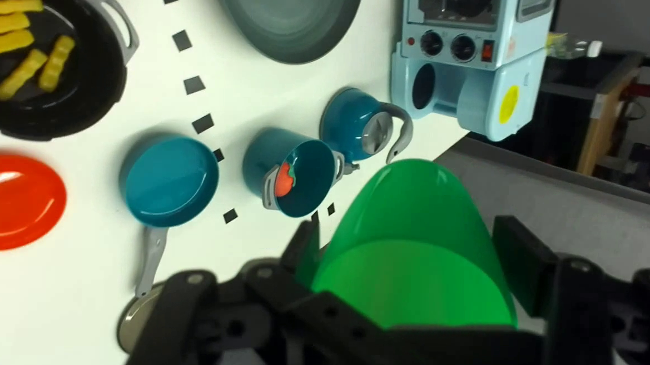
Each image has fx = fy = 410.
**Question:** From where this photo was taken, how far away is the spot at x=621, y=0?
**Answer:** approximately 3196 millimetres

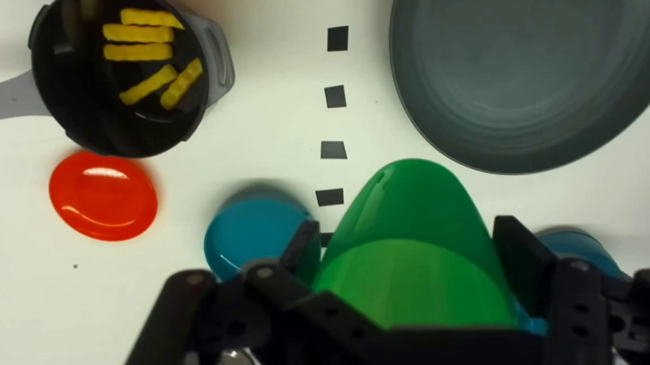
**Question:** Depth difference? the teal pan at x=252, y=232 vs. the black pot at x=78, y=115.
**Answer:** approximately 124 millimetres

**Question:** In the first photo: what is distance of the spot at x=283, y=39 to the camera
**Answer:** approximately 539 millimetres

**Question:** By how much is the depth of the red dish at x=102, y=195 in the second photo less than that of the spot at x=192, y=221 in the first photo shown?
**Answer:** 155 millimetres

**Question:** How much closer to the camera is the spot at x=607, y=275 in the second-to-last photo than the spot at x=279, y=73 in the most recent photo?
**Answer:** 248 millimetres

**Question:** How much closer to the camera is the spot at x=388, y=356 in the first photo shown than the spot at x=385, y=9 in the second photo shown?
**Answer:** 273 millimetres

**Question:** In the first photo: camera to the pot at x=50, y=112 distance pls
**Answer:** approximately 362 millimetres

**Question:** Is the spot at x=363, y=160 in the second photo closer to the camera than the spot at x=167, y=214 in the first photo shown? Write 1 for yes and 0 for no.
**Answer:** 1

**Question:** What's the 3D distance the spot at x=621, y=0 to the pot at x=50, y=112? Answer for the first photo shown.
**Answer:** approximately 4053 millimetres

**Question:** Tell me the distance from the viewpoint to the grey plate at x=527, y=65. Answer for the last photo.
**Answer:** approximately 371 millimetres

